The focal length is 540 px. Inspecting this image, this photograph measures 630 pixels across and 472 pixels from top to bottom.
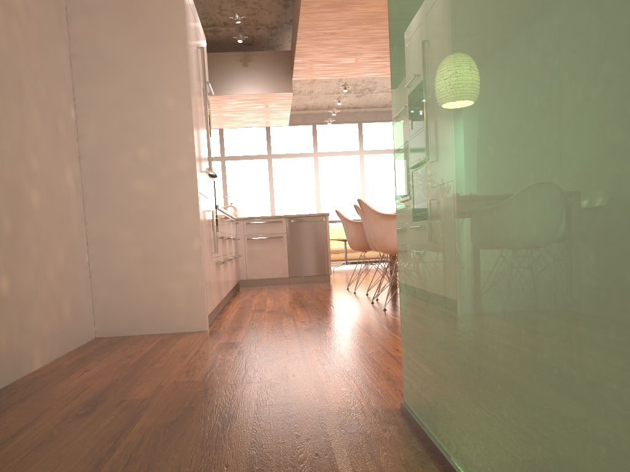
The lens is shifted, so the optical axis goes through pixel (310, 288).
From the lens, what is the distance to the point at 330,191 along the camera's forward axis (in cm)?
1210

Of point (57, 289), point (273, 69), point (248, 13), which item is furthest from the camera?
point (273, 69)

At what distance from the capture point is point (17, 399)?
210cm

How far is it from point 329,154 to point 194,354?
9868 mm

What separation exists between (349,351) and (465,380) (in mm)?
1532

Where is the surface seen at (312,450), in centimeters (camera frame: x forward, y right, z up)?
(143, 0, -43)

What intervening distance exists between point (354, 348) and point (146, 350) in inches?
45.1

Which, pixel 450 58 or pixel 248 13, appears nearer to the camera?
pixel 450 58

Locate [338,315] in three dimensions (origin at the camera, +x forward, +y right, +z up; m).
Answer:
(3.94, 0.20, -0.20)

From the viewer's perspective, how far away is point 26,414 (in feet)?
6.21

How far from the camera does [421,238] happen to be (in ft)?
4.59

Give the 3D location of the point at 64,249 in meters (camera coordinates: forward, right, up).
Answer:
(3.08, -1.40, 0.22)

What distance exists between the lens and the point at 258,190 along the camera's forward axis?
39.3 feet

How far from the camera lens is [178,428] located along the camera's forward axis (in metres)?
1.67

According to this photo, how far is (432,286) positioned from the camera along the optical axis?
133cm

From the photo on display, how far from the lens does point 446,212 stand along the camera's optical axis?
1185 mm

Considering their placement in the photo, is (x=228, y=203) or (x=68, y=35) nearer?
(x=68, y=35)

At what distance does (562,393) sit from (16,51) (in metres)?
2.88

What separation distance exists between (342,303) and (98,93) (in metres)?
2.43

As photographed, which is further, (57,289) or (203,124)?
(203,124)

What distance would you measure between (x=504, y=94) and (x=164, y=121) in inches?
116

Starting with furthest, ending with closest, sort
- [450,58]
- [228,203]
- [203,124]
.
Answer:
[228,203] > [203,124] > [450,58]

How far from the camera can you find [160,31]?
3.38 m
